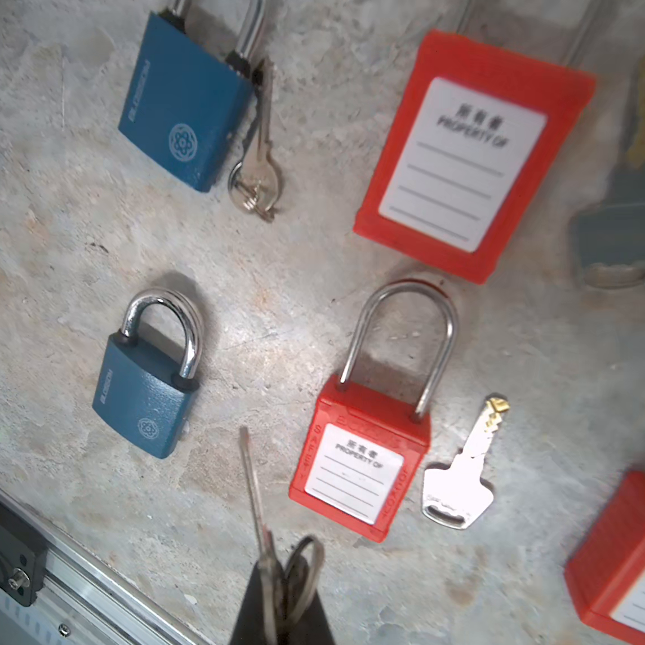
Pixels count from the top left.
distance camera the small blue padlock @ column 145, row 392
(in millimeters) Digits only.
164
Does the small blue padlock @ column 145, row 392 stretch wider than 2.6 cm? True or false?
True
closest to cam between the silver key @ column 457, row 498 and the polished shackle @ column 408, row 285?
polished shackle
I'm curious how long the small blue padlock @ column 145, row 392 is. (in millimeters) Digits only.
70
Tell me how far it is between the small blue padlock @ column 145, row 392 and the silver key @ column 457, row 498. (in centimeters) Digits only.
13.1
